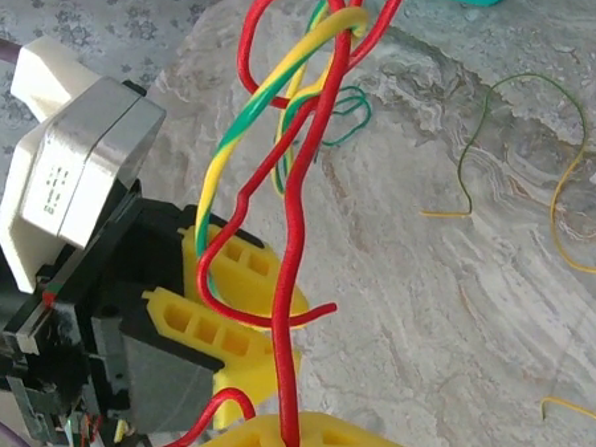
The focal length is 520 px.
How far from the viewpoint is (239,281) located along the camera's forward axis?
212 mm

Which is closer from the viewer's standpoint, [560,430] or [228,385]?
[228,385]

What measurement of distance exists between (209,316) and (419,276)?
205 millimetres

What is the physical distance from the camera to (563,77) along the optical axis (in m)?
0.350

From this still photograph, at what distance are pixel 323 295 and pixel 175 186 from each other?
0.241 metres

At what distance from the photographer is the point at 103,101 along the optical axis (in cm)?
16.0

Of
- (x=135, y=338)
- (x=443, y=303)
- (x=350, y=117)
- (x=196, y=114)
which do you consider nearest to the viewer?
(x=135, y=338)

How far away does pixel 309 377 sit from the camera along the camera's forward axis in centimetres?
37.4

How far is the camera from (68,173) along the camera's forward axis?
15.1 centimetres

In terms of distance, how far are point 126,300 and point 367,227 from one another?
0.246 meters

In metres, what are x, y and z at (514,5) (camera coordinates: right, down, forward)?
(0.162, -0.162, 0.394)

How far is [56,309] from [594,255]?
0.282m

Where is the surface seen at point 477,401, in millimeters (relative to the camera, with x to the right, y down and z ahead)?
(106, 105, 303)

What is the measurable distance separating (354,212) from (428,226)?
6.4cm

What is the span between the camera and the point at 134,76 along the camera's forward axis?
2.329ft

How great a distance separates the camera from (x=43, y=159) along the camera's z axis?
150mm

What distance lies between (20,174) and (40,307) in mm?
49

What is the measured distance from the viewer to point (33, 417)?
185 millimetres

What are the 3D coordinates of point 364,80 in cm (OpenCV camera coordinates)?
(5.8, -12.3, 45.4)

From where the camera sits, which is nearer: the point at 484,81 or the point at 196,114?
the point at 484,81

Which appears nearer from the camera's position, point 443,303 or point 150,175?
point 443,303

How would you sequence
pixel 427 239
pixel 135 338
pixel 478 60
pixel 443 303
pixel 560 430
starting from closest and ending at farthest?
1. pixel 135 338
2. pixel 560 430
3. pixel 443 303
4. pixel 427 239
5. pixel 478 60

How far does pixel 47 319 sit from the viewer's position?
0.566 feet
